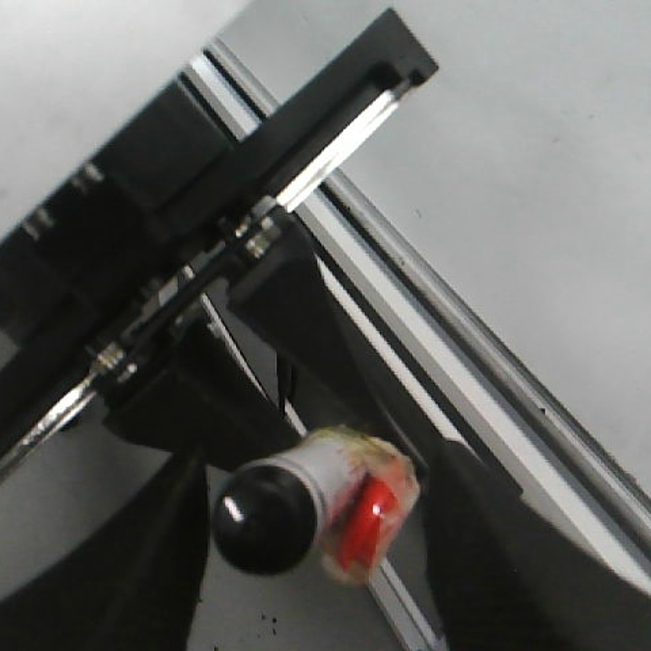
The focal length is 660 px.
A grasp on the black cap requires a jaw opening of about 15mm.
In camera coordinates, the black cap has a depth of 91mm.
